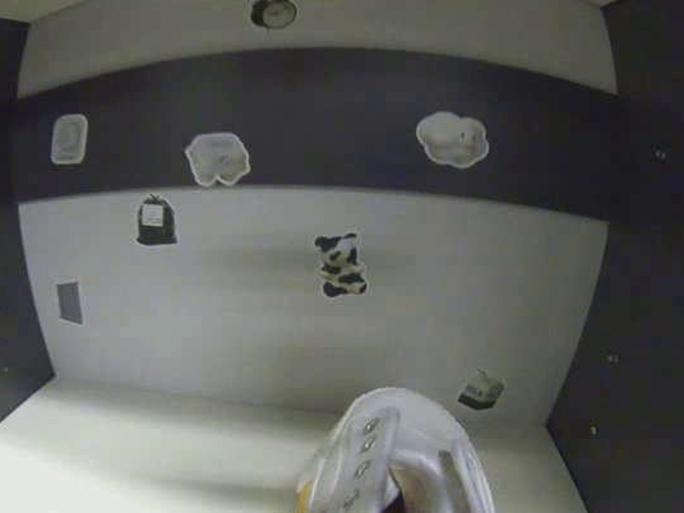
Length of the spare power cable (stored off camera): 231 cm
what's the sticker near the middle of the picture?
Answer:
It's a black and white panda.
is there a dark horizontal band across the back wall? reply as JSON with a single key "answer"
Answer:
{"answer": "yes"}
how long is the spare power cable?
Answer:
231 cm
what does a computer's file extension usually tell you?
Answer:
The file's type or format
camera-to-spot at [123, 255] minus camera-to-spot at [648, 374]? Measure in cm. Use a full sentence.
Answer:
With the spot at [648, 374] set to zero depth, the spot at [123, 255] sits at 11.1 cm.
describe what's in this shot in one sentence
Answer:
A wrist or gripper camera view of a box-like space whose pale back wall has a dark band and several cut-out stickers on it, with a white gripper part poking in at the bottom.
